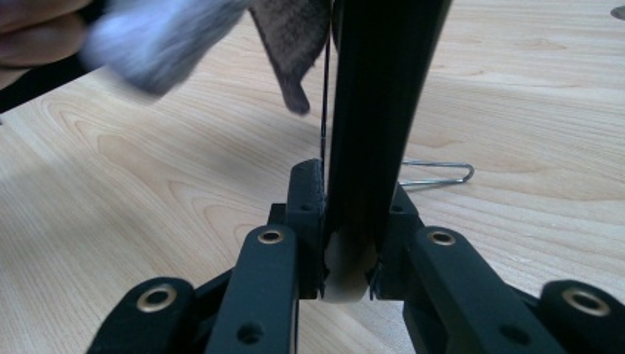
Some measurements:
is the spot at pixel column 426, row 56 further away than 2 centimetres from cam Yes
